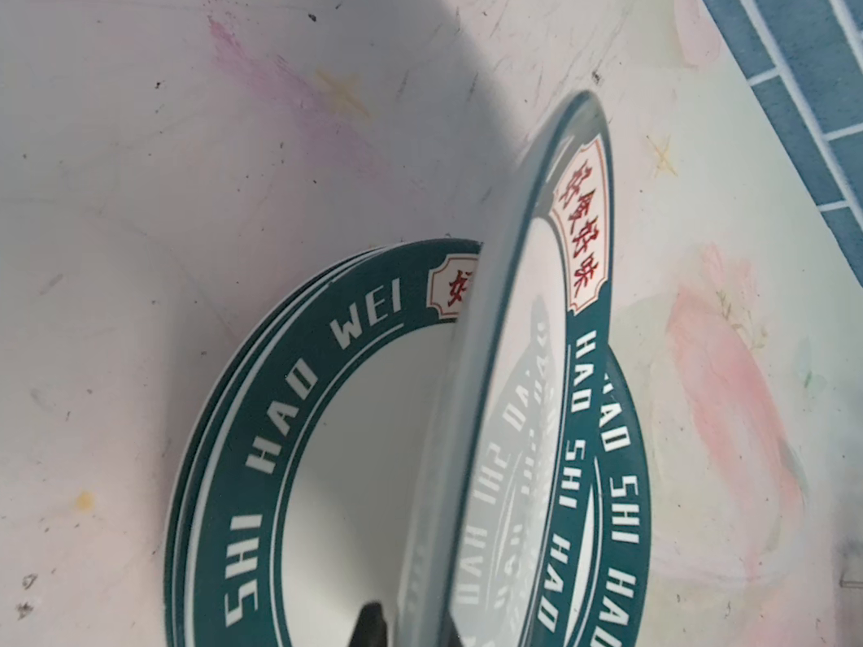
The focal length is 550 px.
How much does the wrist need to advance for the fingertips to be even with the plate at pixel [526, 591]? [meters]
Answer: The forward distance from the fingertips along the tool axis to the plate at pixel [526, 591] is 0.054 m.
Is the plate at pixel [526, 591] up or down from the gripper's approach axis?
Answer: In the gripper frame, pointing straight at the plate at pixel [526, 591] requires the gripper to move down.
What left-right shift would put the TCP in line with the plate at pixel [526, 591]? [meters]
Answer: In the left-right direction, the plate at pixel [526, 591] is displaced from the claw by 0.041 m right.
